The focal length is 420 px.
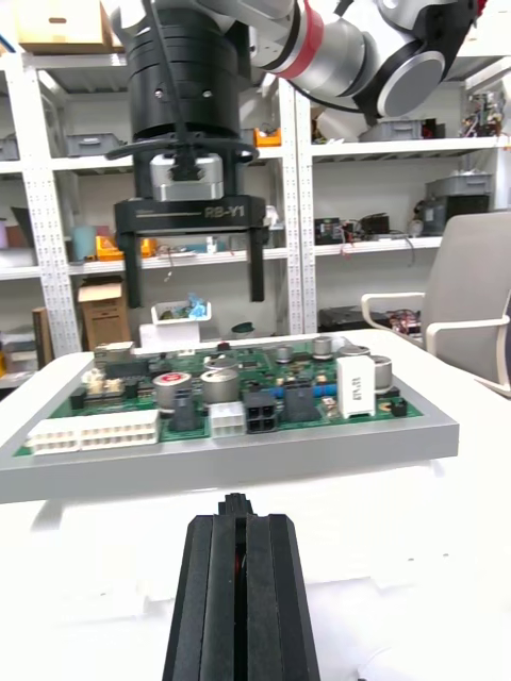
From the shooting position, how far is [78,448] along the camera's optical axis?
17.3cm

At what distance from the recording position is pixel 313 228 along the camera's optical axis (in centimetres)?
232.3

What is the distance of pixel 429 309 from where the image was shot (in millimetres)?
1419

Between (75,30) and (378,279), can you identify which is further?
(378,279)

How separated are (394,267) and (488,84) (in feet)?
3.918

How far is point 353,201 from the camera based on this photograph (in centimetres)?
269.8

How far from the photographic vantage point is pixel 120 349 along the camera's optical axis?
0.293m

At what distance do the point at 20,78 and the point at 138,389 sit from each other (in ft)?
8.159

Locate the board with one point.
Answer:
(245, 410)

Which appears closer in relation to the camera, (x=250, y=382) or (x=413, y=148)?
(x=250, y=382)

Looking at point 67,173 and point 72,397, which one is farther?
point 67,173

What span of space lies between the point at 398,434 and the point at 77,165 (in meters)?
2.386

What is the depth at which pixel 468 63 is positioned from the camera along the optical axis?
2.389 metres

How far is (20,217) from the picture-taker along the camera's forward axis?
7.568ft

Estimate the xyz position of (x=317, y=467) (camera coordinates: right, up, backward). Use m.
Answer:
(0.028, -0.054, -0.175)

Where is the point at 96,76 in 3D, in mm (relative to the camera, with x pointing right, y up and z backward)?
(-838, 1418, -2224)

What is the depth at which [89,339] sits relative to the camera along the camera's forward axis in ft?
7.774

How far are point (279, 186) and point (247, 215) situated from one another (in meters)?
2.220
